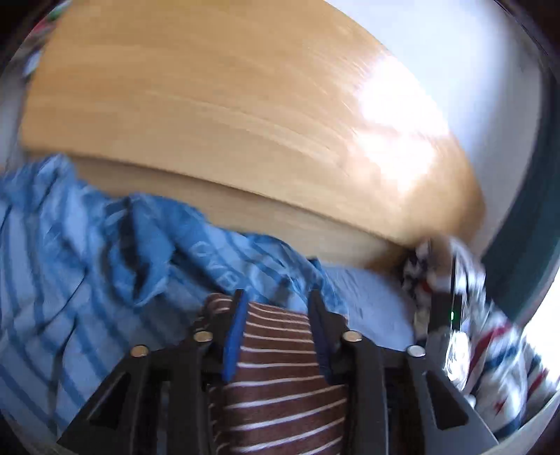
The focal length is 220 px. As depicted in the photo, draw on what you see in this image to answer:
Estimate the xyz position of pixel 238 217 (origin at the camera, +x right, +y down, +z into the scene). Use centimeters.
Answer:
(-6.3, -3.5, 35.4)

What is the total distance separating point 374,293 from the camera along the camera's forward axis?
0.457 meters

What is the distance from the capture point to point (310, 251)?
45.4 cm

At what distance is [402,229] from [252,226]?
390 millimetres

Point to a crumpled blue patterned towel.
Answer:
(87, 263)

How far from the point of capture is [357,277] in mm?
480

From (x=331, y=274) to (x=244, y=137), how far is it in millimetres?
315

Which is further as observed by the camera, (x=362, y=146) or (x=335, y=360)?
(x=362, y=146)

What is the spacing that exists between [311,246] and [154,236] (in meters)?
0.310

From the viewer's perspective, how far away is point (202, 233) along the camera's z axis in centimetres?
26.6

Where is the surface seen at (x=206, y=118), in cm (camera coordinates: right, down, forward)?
(-8.8, -15.0, 23.1)

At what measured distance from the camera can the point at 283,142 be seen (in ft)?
0.932

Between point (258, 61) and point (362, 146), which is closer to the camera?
point (258, 61)

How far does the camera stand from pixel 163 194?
28.5cm

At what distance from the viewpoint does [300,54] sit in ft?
0.672

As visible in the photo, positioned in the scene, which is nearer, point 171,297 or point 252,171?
point 171,297

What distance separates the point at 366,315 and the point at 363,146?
31.8cm

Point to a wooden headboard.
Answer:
(209,104)

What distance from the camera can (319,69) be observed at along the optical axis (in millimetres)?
225
